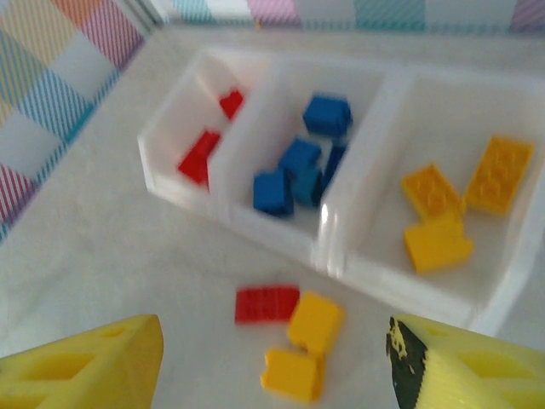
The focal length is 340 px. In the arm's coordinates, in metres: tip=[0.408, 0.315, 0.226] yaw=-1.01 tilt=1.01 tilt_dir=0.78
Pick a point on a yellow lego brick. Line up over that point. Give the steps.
Yellow lego brick: pixel (490, 192)
Going straight down, the gripper lands at: (364, 371)
Offset right in the picture ≈ 0.120 m
Offset up in the picture ≈ 0.122 m
Picture right, in the arm's axes = (cos(yaw), sin(yaw)) = (cos(-1.01), sin(-1.01)) = (0.532, -0.847)
Picture up, in the arm's axes = (-sin(yaw), cos(yaw)) = (0.847, 0.532)
Move = offset right * picture right + offset up * picture up = 0.120 * (0.532, -0.847) + 0.122 * (0.847, 0.532) = (0.167, -0.037) m
Target = tip + move = (0.408, 0.315) + (0.167, -0.037) = (0.575, 0.278) m
Distance to move = sqrt(0.167^2 + (-0.037)^2) = 0.171 m
Lined up before moving (within 0.02 m)? 0.171 >= 0.02, so no
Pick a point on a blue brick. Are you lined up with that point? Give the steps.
Blue brick: pixel (303, 152)
Going straight down, the gripper lands at: (364, 371)
Offset right in the picture ≈ -0.029 m
Offset up in the picture ≈ 0.205 m
Picture right, in the arm's axes = (cos(yaw), sin(yaw)) = (cos(-1.01), sin(-1.01)) = (0.532, -0.847)
Picture up, in the arm's axes = (-sin(yaw), cos(yaw)) = (0.847, 0.532)
Move = offset right * picture right + offset up * picture up = -0.029 * (0.532, -0.847) + 0.205 * (0.847, 0.532) = (0.158, 0.134) m
Target = tip + move = (0.408, 0.315) + (0.158, 0.134) = (0.566, 0.449) m
Distance to move = sqrt(0.158^2 + 0.134^2) = 0.207 m
Lined up (within 0.02 m)? 0.207 >= 0.02, so no
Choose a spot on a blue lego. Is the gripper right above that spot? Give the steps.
Blue lego: pixel (273, 199)
Going straight down, the gripper lands at: (364, 371)
Offset right in the picture ≈ -0.059 m
Offset up in the picture ≈ 0.148 m
Picture right, in the arm's axes = (cos(yaw), sin(yaw)) = (cos(-1.01), sin(-1.01)) = (0.532, -0.847)
Picture up, in the arm's axes = (-sin(yaw), cos(yaw)) = (0.847, 0.532)
Move = offset right * picture right + offset up * picture up = -0.059 * (0.532, -0.847) + 0.148 * (0.847, 0.532) = (0.094, 0.129) m
Target = tip + move = (0.408, 0.315) + (0.094, 0.129) = (0.502, 0.444) m
Distance to move = sqrt(0.094^2 + 0.129^2) = 0.160 m
Lined up (within 0.02 m)? 0.160 >= 0.02, so no
